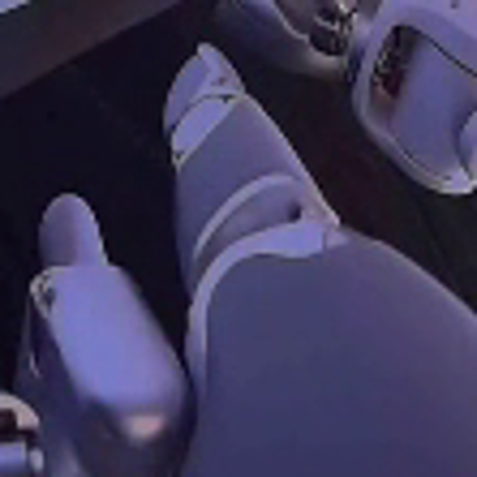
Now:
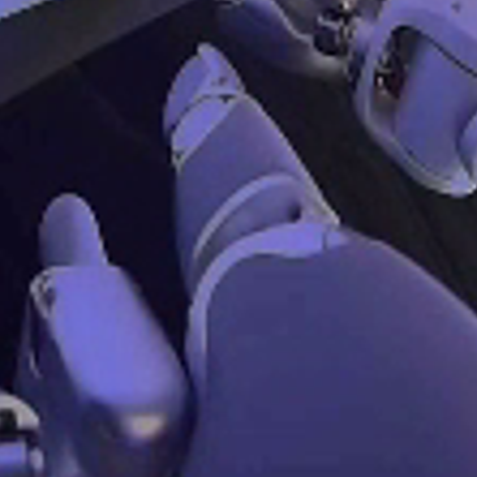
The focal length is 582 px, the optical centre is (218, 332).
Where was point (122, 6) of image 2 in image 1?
[120, 3]
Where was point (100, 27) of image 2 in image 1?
[98, 25]
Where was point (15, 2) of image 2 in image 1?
out of view
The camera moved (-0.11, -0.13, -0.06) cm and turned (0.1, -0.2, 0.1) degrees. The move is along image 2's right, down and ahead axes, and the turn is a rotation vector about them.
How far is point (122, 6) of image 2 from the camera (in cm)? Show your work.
Match in image 1: (120, 3)
Lens distortion: too large to triangulate
Depth ≈ 46.6 cm
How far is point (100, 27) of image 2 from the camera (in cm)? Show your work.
Match in image 1: (98, 25)
Lens distortion: too large to triangulate
Depth ≈ 46.5 cm
